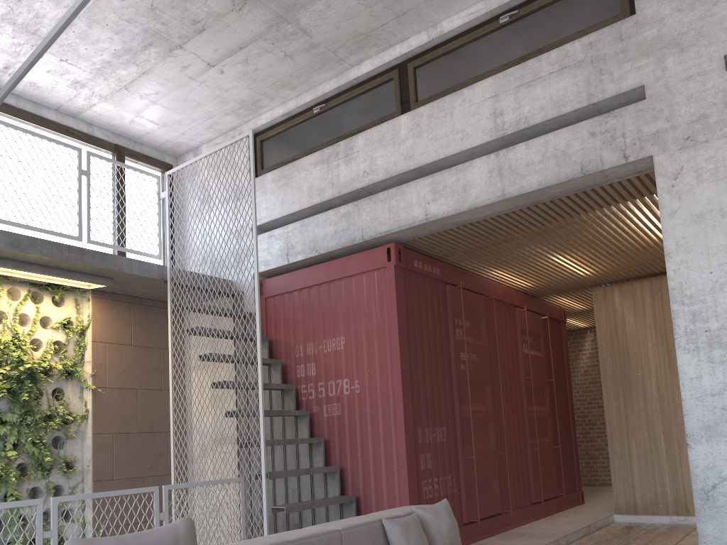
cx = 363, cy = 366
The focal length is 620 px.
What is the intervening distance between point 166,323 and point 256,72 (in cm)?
305

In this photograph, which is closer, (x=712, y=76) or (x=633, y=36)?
(x=712, y=76)

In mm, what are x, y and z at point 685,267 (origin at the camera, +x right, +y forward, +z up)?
(2300, 4446, 703)

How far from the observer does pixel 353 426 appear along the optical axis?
633 cm

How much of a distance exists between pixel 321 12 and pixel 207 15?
1016 mm

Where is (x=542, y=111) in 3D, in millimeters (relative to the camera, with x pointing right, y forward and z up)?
(1489, 5172, 2121)

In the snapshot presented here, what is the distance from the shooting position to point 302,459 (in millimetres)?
6572

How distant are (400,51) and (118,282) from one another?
3722mm

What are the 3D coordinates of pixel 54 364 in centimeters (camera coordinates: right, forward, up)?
(-323, 651, 2)

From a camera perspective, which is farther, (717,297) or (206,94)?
(206,94)

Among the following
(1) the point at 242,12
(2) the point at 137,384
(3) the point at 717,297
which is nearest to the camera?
(3) the point at 717,297

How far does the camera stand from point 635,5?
4.77 metres

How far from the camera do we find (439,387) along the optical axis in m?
6.60

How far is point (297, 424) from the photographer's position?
21.8 feet

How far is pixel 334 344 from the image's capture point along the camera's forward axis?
6563 mm

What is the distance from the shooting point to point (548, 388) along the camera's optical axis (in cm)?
901

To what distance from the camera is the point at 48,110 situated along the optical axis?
271 inches

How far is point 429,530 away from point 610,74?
3.75 metres

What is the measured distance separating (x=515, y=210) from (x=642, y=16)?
171cm

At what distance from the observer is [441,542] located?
399 cm

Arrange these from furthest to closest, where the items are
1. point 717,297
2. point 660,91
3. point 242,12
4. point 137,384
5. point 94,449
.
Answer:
point 137,384 > point 94,449 > point 242,12 > point 660,91 > point 717,297

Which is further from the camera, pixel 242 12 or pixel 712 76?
pixel 242 12

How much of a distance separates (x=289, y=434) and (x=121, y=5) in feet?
14.1
